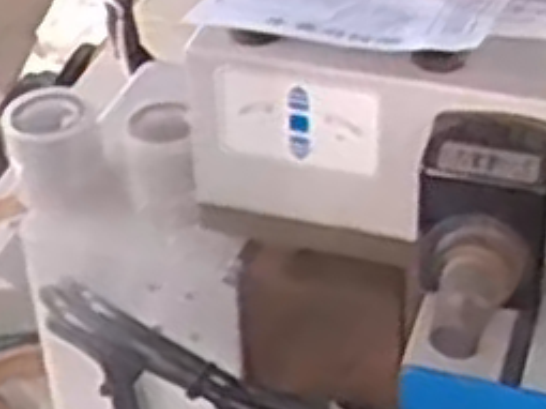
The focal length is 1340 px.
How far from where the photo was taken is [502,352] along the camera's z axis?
19.99 inches

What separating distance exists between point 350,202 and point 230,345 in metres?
0.114

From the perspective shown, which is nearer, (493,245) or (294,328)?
(493,245)

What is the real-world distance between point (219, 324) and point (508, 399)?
6.17 inches

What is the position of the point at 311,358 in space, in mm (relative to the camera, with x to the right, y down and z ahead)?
(17, 68, 600)

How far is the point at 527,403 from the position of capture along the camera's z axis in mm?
487

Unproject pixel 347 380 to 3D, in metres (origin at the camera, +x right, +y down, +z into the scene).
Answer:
(0.033, 0.077, 0.598)

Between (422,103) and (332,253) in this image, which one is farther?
(332,253)

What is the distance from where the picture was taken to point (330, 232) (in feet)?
1.747

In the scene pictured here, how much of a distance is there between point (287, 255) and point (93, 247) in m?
0.088

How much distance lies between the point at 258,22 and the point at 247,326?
0.176m

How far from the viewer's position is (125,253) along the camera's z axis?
23.21 inches

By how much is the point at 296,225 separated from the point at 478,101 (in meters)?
0.103

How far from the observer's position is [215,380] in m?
0.464

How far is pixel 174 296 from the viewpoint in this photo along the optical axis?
23.38 inches

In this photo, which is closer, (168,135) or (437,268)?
(437,268)

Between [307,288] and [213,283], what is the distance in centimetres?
4.2

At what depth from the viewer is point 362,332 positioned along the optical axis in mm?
577

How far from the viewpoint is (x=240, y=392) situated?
0.462 meters

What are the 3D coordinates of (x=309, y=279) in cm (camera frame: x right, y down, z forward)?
(1.6, 3.1, 57.2)

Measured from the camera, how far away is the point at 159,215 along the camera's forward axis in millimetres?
598
